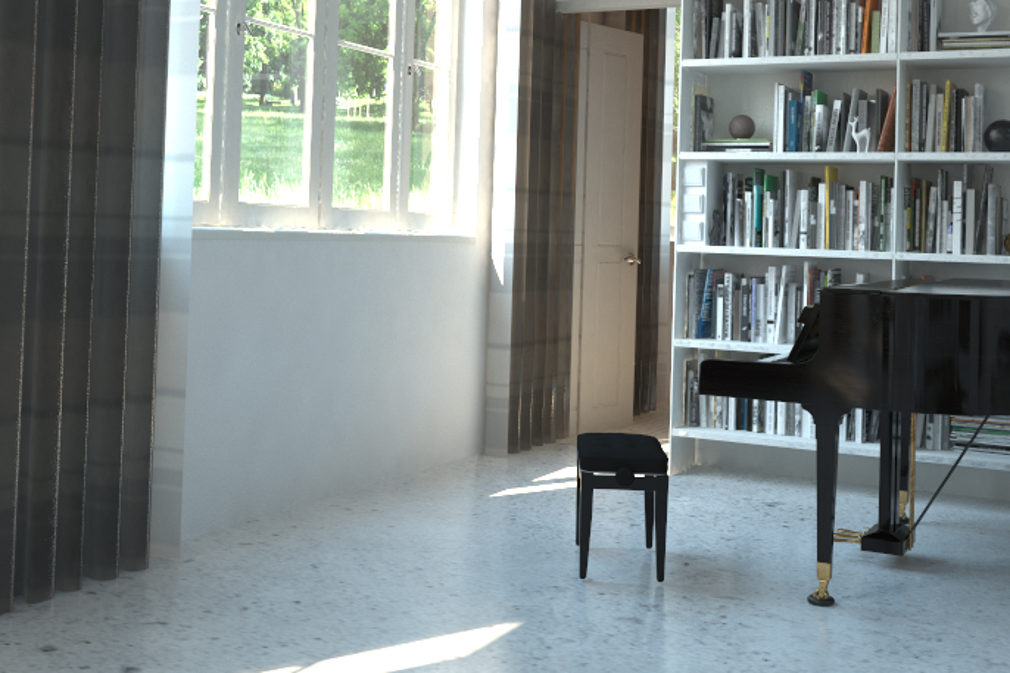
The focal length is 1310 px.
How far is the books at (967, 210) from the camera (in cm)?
488.6
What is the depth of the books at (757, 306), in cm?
519.4
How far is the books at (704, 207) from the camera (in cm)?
529.3
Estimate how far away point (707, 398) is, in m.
5.269
